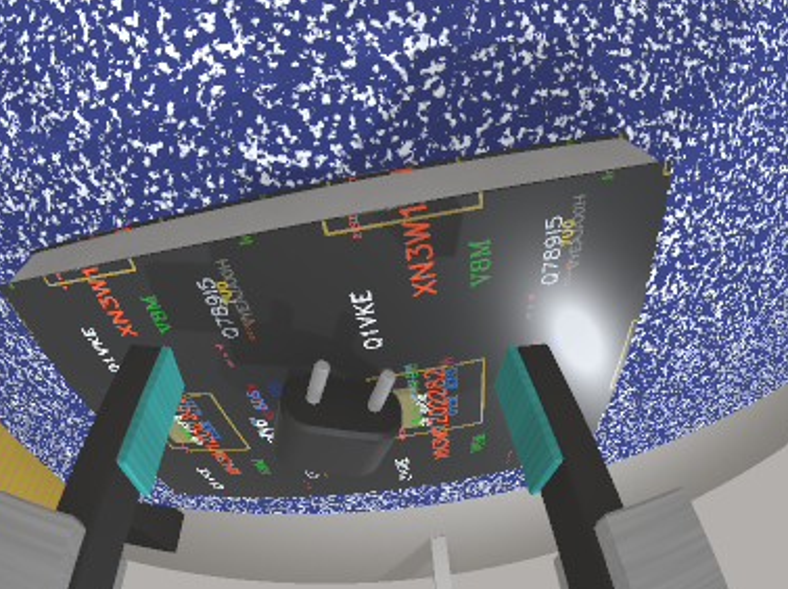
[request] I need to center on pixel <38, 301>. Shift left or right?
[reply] Left.
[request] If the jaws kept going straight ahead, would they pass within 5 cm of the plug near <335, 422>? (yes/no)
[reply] Yes.
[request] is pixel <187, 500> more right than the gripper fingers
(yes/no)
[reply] No.
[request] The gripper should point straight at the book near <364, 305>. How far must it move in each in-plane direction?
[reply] 0.7 cm to the right; 0.2 cm up.
